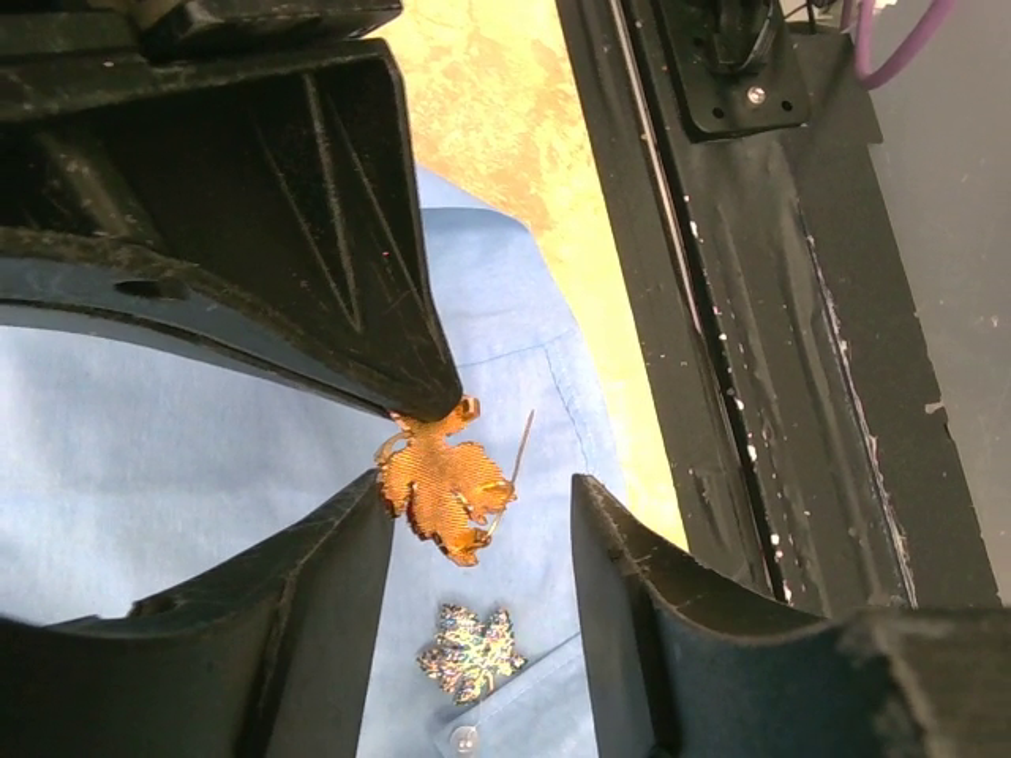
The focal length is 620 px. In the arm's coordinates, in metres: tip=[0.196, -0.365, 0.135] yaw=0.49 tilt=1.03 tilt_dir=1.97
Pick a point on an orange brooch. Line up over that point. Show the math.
Orange brooch: pixel (444, 488)
Spot straight below the gripper: (481, 485)
Offset right in the picture ~ -0.009 m
Offset up in the picture ~ -0.001 m
Picture right, in the arm's axes = (cos(yaw), sin(yaw)) = (cos(0.49), sin(0.49)) = (0.882, 0.471)
Picture up, in the arm's axes = (-sin(yaw), cos(yaw)) = (-0.471, 0.882)
Move = offset right * picture right + offset up * picture up = -0.009 * (0.882, 0.471) + (-0.001) * (-0.471, 0.882) = (-0.007, -0.005) m
Target = tip + move = (0.196, -0.365) + (-0.007, -0.005) = (0.189, -0.370) m
Distance to move = sqrt((-0.007)**2 + (-0.005)**2) = 0.009 m
Lined up before the move (within 0.02 m)? 0.009 < 0.02, so yes
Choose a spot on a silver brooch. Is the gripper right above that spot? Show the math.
Silver brooch: pixel (469, 651)
Spot straight below the gripper: (481, 485)
Offset right in the picture ~ 0.007 m
Offset up in the picture ~ -0.065 m
Picture right, in the arm's axes = (cos(yaw), sin(yaw)) = (cos(0.49), sin(0.49)) = (0.882, 0.471)
Picture up, in the arm's axes = (-sin(yaw), cos(yaw)) = (-0.471, 0.882)
Move = offset right * picture right + offset up * picture up = 0.007 * (0.882, 0.471) + (-0.065) * (-0.471, 0.882) = (0.037, -0.054) m
Target = tip + move = (0.196, -0.365) + (0.037, -0.054) = (0.233, -0.419) m
Distance to move = sqrt(0.037**2 + (-0.054)**2) = 0.065 m
Lined up (within 0.02 m)? 0.065 >= 0.02, so no
